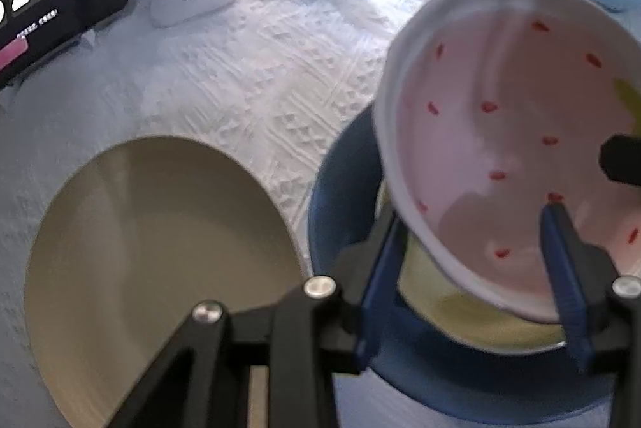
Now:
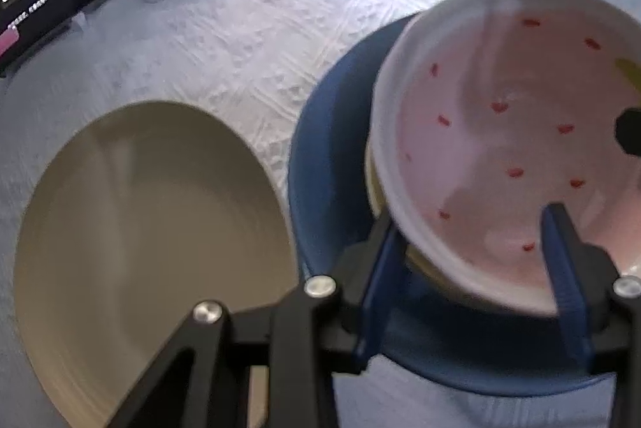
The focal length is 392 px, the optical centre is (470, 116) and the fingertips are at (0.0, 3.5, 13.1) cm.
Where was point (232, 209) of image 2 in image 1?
[244, 242]
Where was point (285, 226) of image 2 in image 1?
[298, 262]
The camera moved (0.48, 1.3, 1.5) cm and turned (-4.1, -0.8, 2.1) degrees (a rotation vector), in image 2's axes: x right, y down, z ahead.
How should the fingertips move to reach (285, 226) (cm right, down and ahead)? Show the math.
Match in image 1: (298, 262)
Lens distortion: significant, but it mostly cancels in the depth
Without the rotation = (298, 262) rotated by (4.1, 0.8, -2.1) degrees = (313, 236)
Disparity in x = 313 − 285 = 28 px
Pixels from centre = 313 − 470 = -157 px
Depth = (focal length × move right − pixels from centre × move ahead) / disparity = (392 × 0.48 − (-157) × 1.5) / 28 = (188.16 − (-235.5)) / 28 = 423.66 / 28 = 15.1 cm
Right of the camera ≈ -8.0 cm
Down from the camera ≈ 4.7 cm
From the fingertips = (right, down, depth) − fingertips = (-8.0, 4.7, 15.1) − (0.0, 3.5, 13.1) = (-8.0, 1.2, 2.0) cm
Between the fingers? no
